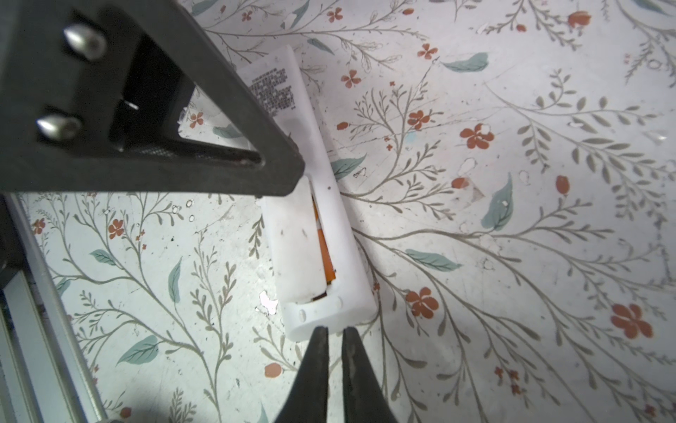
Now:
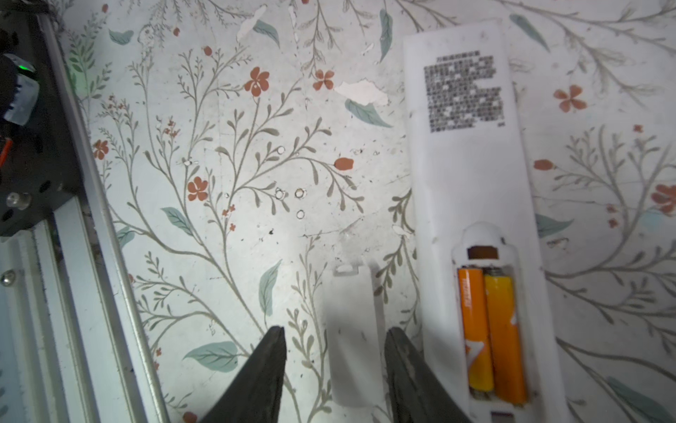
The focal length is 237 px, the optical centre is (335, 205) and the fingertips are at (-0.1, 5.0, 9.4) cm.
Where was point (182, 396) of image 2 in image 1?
[117, 397]
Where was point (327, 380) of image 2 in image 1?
[225, 334]
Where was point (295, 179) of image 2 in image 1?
[185, 195]
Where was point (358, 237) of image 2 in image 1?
[233, 219]
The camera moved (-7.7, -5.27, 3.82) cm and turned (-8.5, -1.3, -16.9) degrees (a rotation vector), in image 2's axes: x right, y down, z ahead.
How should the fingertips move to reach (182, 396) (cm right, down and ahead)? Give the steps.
Match in image 1: (117, 397)
Lens distortion: small
With the camera's turn undone = (117, 397) rotated by (8.5, 1.3, 16.9) degrees = (107, 281)
Parallax in y = 281 - 396 = -115 px
Pixels from centre = 281 - 205 = 76 px
Depth = (focal length * move down - pixels from centre * move ahead) / parallax = (237 * (-5.27) - 76 * 3.82) / (-115) = (-1248.99 - 290.32) / (-115) = -1539.31 / (-115) = 13.4 cm
Right of the camera ~ -8.7 cm
Down from the camera ~ 10.2 cm
From the fingertips = (right, down, depth) - fingertips = (-8.7, 10.2, 13.4) - (-0.1, 5.0, 9.4) = (-8.6, 5.2, 4.0) cm
If I closed now, would that point be between the fingertips? no
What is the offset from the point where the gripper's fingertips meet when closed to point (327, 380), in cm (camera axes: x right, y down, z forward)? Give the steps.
Match in image 1: (225, 334)
Lens distortion: small
With the camera's turn undone = (225, 334) rotated by (8.5, 1.3, 16.9) degrees = (212, 258)
Parallax in y = 258 - 380 = -122 px
Pixels from centre = 258 - 205 = 53 px
Depth = (focal length * move down - pixels from centre * move ahead) / parallax = (237 * (-5.27) - 53 * 3.82) / (-122) = (-1248.99 - 202.46) / (-122) = -1451.45 / (-122) = 11.9 cm
Right of the camera ~ -0.4 cm
Down from the camera ~ 8.3 cm
From the fingertips = (right, down, depth) - fingertips = (-0.4, 8.3, 11.9) - (-0.1, 5.0, 9.4) = (-0.3, 3.3, 2.5) cm
If I closed now, would that point be between the fingertips? no
